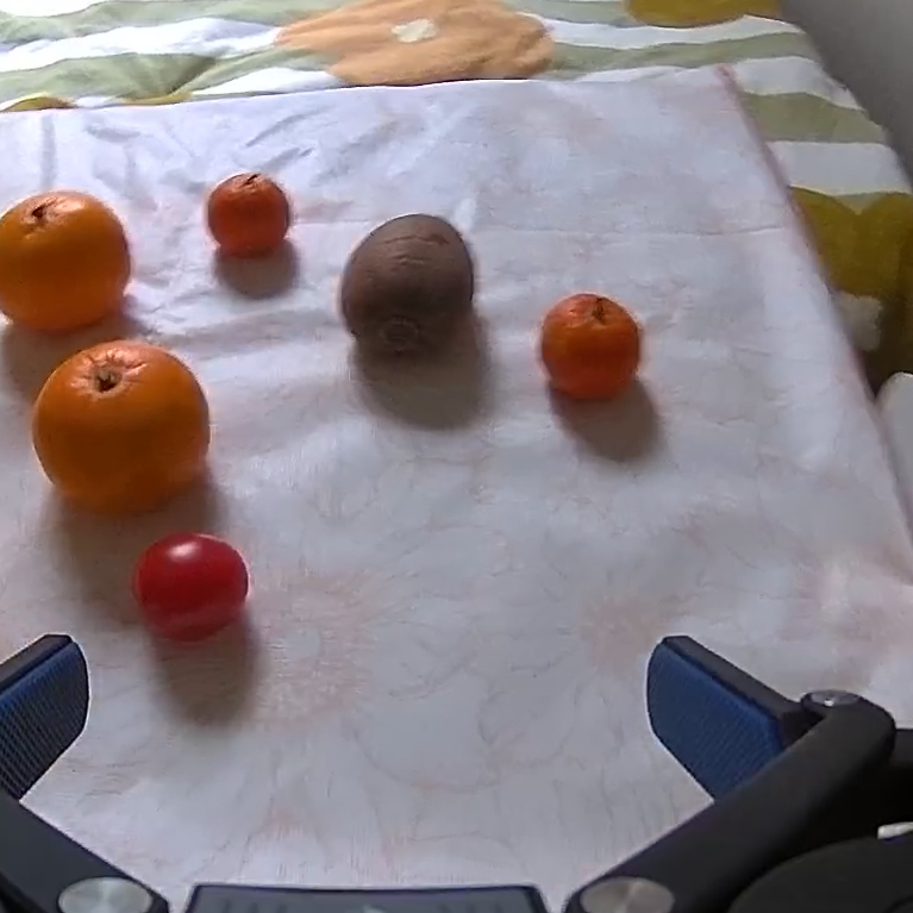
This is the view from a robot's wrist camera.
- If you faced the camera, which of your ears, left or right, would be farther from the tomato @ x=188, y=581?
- left
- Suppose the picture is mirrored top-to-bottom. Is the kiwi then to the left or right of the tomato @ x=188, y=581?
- right
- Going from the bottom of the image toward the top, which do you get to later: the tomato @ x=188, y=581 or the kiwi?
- the kiwi
